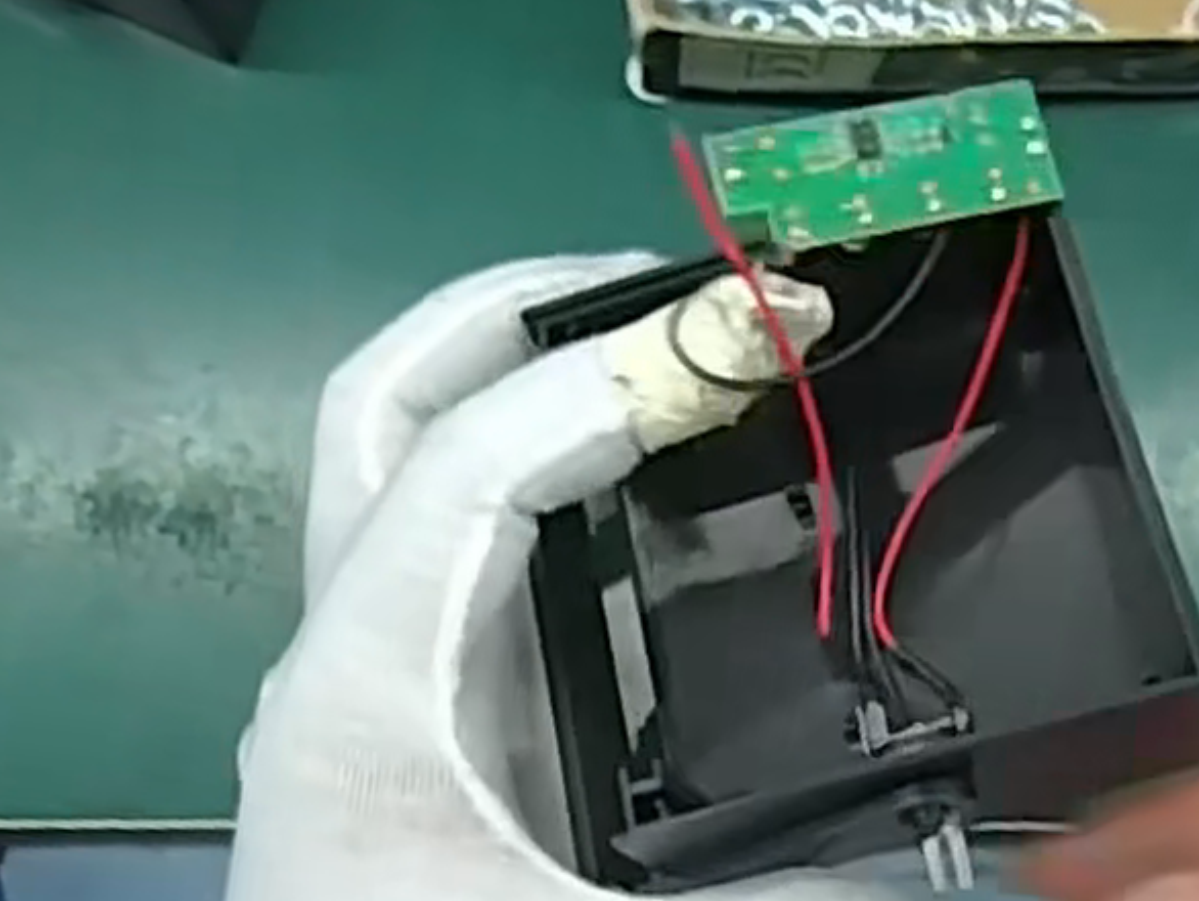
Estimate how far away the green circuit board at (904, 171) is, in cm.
21.6
